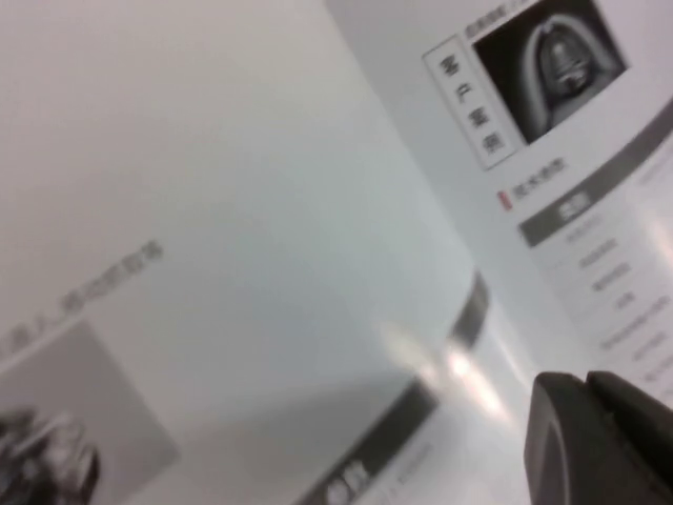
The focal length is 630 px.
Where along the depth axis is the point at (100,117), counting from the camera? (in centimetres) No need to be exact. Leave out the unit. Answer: 12
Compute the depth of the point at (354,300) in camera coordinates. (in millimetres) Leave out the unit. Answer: 145
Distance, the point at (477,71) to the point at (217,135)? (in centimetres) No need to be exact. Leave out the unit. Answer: 8
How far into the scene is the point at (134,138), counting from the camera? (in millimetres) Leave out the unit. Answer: 126
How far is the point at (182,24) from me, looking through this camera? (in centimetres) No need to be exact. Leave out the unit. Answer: 13
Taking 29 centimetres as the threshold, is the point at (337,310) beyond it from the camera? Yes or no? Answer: no
